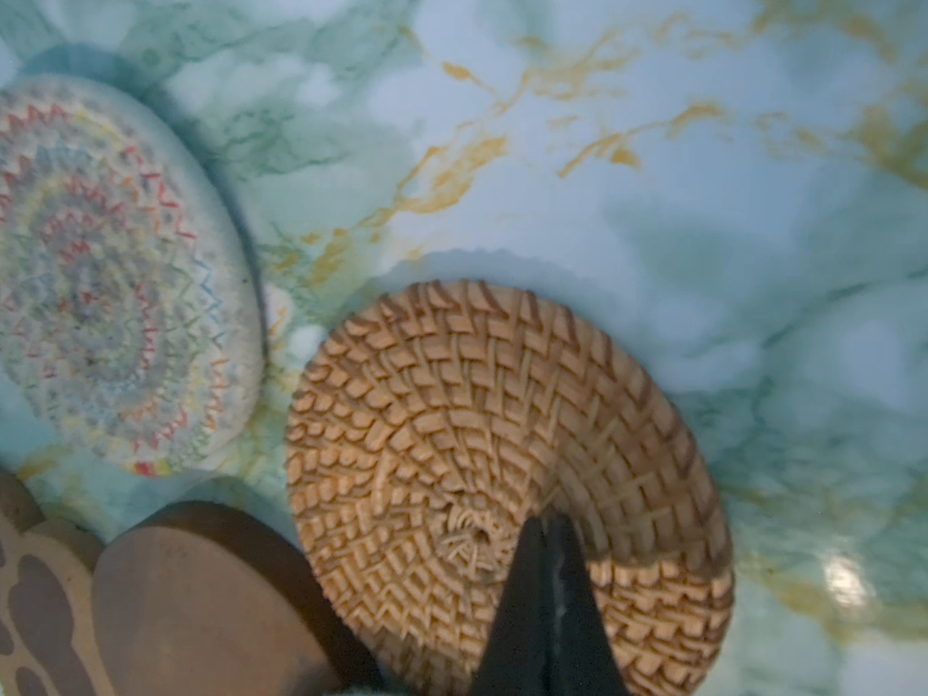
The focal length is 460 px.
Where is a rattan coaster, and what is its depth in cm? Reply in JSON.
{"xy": [475, 412], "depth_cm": 9.5}
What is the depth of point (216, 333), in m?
0.111
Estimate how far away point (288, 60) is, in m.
0.098
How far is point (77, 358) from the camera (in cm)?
13.0
